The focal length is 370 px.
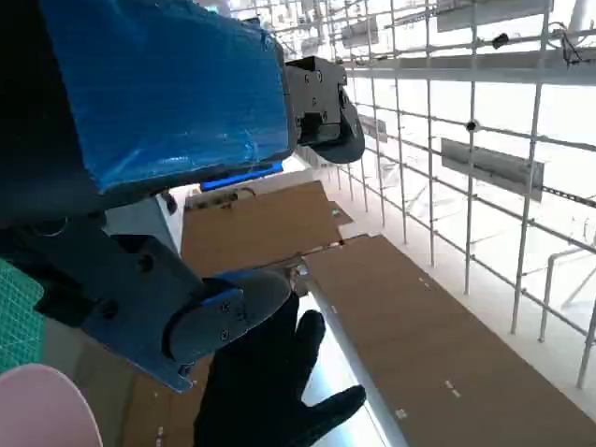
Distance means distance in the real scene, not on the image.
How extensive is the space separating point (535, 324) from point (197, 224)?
3.48 metres

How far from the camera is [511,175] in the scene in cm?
254.3

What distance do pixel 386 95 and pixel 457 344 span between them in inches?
103.15

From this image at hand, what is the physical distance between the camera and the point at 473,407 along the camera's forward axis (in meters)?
1.90

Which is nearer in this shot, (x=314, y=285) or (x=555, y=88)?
(x=555, y=88)

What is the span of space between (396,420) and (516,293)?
146.3 centimetres

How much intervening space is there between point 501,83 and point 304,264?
6.918 feet

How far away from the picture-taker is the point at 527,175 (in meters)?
2.42

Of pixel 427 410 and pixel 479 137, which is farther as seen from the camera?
pixel 479 137

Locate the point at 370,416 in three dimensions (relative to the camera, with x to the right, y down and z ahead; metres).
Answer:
(0.410, 1.087, 2.046)

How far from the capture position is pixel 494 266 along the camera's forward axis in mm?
2960

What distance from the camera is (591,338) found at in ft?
7.28

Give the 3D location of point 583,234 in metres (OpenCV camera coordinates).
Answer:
(1.817, 0.069, 2.321)

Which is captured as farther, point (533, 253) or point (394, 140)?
point (394, 140)

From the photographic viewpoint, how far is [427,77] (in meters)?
3.04

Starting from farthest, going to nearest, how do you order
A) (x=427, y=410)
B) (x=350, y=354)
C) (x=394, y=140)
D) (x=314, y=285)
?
(x=394, y=140), (x=314, y=285), (x=350, y=354), (x=427, y=410)

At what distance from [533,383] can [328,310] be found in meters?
1.35

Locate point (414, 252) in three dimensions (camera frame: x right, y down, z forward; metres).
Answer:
(1.148, 0.292, 3.633)

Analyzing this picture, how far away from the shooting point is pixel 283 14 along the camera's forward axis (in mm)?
4274

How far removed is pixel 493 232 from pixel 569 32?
58.83 inches

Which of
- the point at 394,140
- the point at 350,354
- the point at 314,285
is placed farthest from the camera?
the point at 394,140

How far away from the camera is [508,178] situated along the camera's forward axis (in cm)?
257.3

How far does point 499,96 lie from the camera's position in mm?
2502
